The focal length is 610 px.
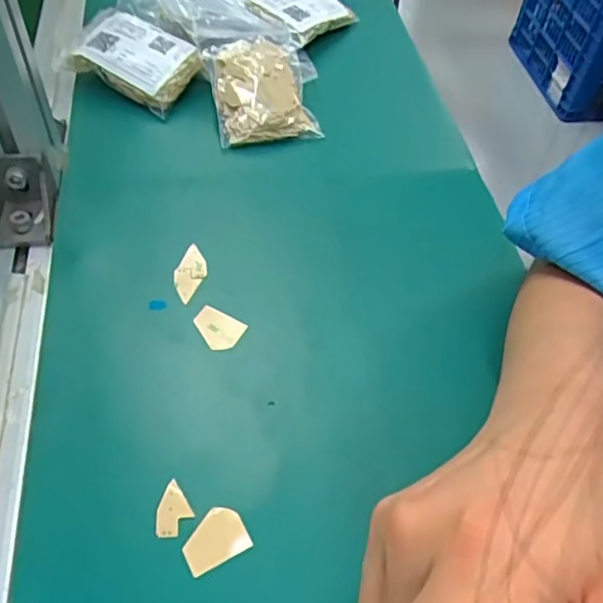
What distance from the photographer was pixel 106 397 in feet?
1.06

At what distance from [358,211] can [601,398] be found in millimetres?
251

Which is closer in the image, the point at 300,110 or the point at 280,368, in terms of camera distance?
the point at 280,368

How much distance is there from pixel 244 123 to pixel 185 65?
76mm

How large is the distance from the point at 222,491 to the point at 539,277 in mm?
186

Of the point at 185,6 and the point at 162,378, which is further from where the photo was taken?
the point at 185,6

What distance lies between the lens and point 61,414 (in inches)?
12.39

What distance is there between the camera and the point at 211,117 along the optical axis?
0.46 meters

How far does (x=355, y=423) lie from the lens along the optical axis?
13.19 inches

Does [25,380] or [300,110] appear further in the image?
[300,110]

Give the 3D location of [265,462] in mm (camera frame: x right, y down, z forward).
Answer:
(-18, 82, 308)

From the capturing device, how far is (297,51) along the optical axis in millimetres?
494

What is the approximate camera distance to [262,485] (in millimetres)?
300

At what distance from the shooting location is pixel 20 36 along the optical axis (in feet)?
1.13

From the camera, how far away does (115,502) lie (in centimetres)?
28.8

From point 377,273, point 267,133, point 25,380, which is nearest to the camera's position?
point 25,380

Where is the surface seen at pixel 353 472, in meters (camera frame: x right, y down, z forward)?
(0.027, 0.089, 0.317)

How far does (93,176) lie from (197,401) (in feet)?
0.65

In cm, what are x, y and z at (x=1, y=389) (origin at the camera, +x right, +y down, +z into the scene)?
(-15.8, 4.7, 32.0)

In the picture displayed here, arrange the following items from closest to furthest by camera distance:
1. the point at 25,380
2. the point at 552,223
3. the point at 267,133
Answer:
the point at 552,223 < the point at 25,380 < the point at 267,133

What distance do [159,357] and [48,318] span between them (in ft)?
0.23

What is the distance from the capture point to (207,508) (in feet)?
0.95

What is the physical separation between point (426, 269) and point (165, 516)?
223mm
